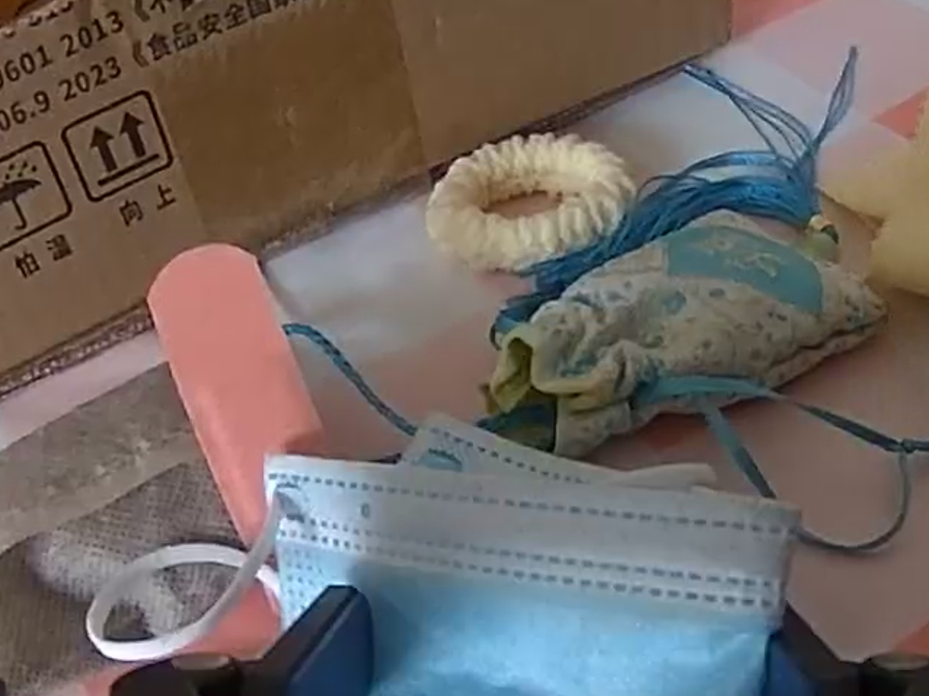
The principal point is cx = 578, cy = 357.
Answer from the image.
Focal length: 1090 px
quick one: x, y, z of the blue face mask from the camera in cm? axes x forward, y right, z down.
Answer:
13.1, 0.2, 3.4
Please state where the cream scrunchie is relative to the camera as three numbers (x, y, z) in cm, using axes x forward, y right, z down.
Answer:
25.0, 0.3, -4.3
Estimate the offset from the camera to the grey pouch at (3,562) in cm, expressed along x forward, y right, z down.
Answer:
16.5, -9.3, 3.5
